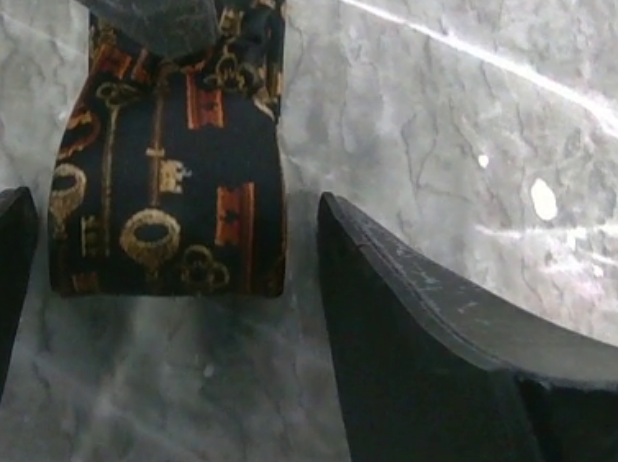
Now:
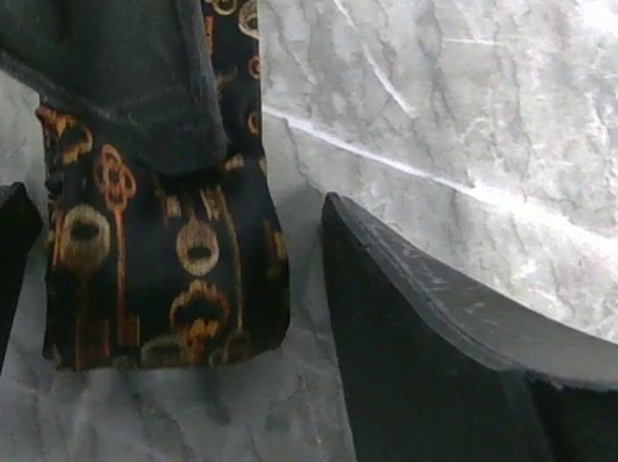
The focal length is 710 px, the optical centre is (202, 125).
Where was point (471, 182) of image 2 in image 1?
[444, 30]
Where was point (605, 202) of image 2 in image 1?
[571, 55]
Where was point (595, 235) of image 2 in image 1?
[560, 84]
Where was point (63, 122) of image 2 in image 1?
moved
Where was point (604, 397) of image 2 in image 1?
on the gripper
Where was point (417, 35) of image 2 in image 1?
out of view
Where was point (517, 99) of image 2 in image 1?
out of view
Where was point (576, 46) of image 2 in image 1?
out of view
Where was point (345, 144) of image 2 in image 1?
out of view
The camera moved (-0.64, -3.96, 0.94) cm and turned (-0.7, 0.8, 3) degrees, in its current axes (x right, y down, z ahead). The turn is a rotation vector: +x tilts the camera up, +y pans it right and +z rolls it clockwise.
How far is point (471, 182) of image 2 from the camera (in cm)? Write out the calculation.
In image 1: (444, 30)
Lens distortion: small
With the camera's turn undone = (444, 30) rotated by (0.7, -0.8, -3) degrees = (428, 9)
Parallax in y = 9 - 182 = -173 px
Pixels from centre = 9 - 125 = -116 px
Depth = (focal length · move down - pixels from centre · move ahead) / parallax = (710 · (-3.96) - (-116) · 0.94) / (-173) = (-2811.6 - (-109.04)) / (-173) = -2702.56 / (-173) = 15.6 cm
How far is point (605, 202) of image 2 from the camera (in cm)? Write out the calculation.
In image 1: (571, 55)
Lens distortion: small
With the camera's turn undone = (571, 55) rotated by (0.7, -0.8, -3) degrees = (555, 28)
Parallax in y = 28 - 202 = -174 px
Pixels from centre = 28 - 125 = -97 px
Depth = (focal length · move down - pixels from centre · move ahead) / parallax = (710 · (-3.96) - (-97) · 0.94) / (-174) = (-2811.6 - (-91.18)) / (-174) = -2720.42 / (-174) = 15.6 cm
